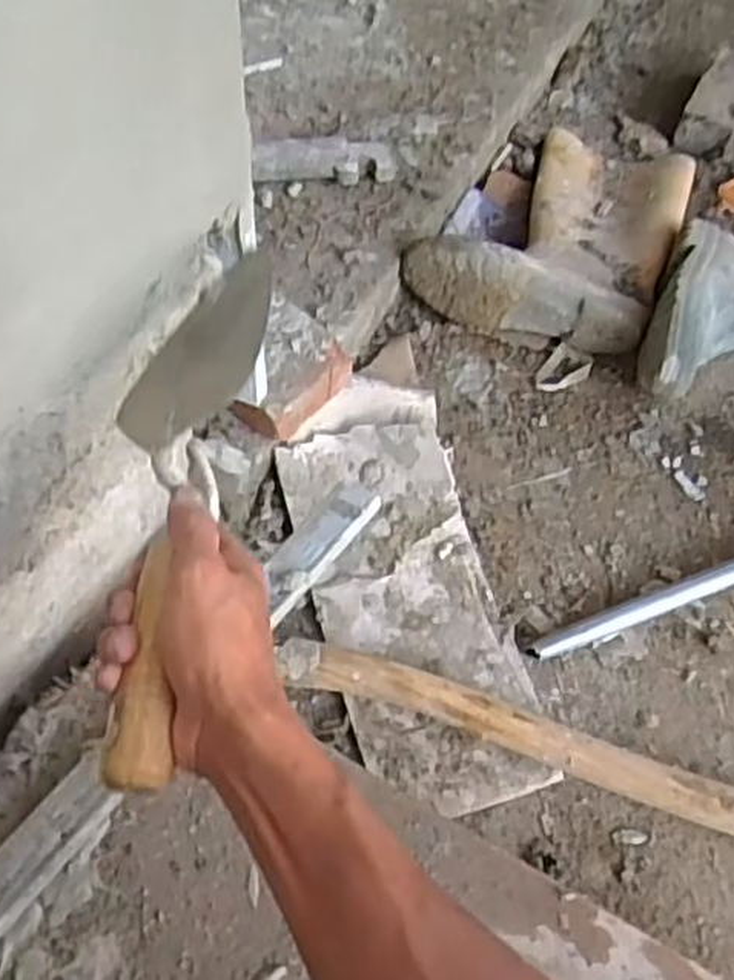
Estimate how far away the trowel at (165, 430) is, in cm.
49.6
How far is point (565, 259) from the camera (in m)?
1.009
